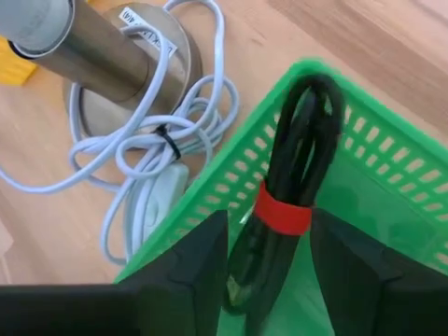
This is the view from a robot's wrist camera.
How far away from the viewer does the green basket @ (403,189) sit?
I'd say 147 mm.
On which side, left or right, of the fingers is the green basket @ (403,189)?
Easy: right.
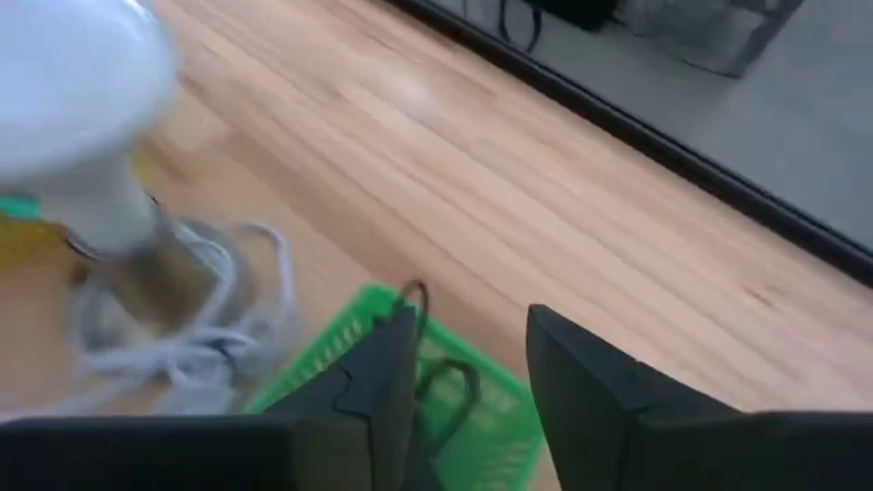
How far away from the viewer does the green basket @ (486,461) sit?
I'd say 198 mm.
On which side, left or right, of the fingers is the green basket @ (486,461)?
Easy: right.
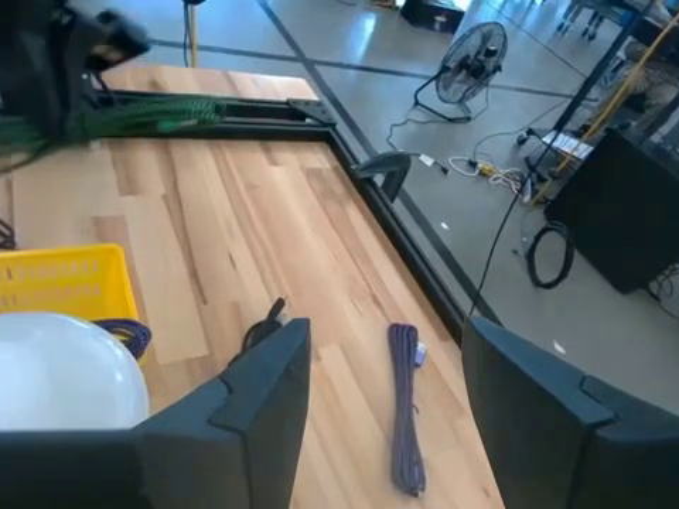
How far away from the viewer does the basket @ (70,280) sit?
I'd say 362 mm.
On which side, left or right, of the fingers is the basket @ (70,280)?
Easy: left.
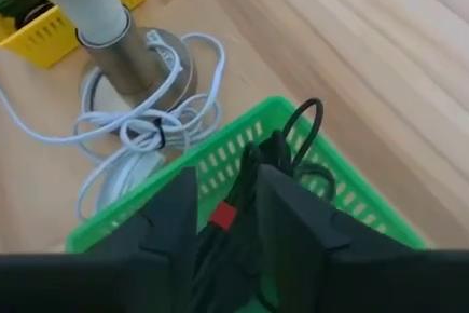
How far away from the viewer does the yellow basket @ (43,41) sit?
I'd say 298 mm.
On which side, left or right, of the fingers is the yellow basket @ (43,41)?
Easy: left.
